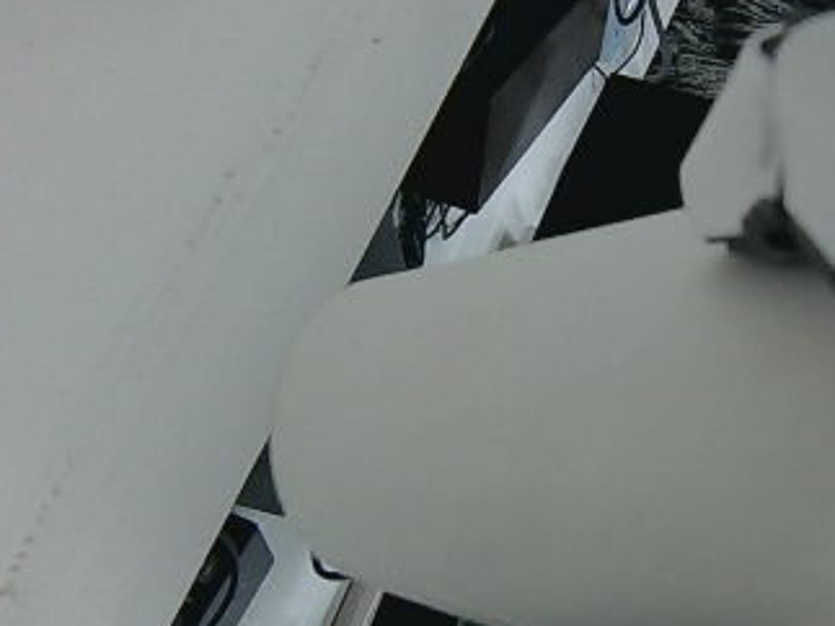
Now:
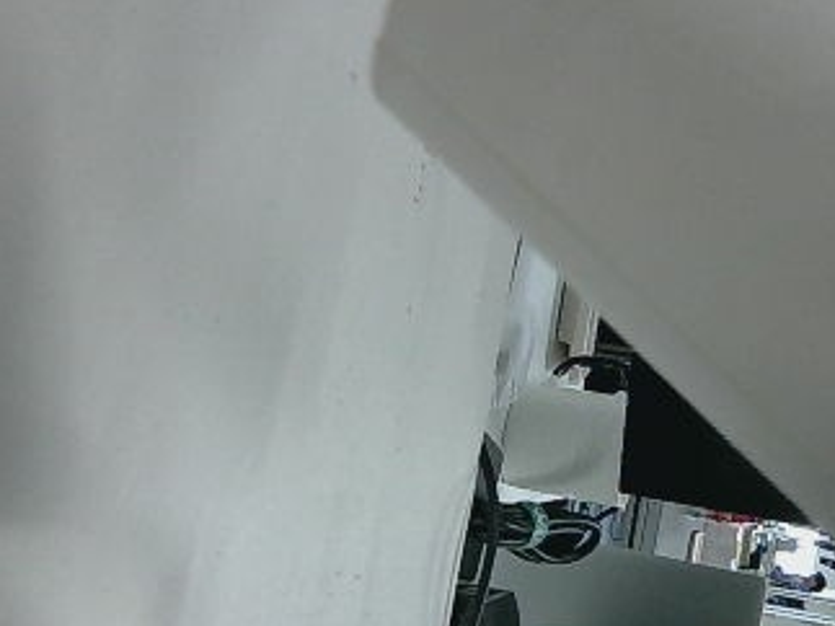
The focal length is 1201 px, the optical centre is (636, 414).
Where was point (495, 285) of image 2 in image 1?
out of view
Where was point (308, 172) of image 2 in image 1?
out of view
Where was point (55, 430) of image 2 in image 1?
out of view
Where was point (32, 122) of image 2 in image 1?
out of view
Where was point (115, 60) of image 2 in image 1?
out of view
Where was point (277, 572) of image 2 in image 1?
out of view
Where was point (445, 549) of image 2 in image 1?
out of view
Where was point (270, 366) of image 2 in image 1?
out of view
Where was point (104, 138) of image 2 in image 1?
out of view
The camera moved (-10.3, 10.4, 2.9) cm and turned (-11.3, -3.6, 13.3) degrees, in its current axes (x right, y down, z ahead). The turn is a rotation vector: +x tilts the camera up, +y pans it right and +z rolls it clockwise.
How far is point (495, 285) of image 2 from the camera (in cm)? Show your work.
Same point in image 1: out of view, so can't triangulate
Depth ≈ 47.4 cm
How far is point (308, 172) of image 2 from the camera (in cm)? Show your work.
Same point in image 1: out of view, so can't triangulate
Depth ≈ 29.3 cm
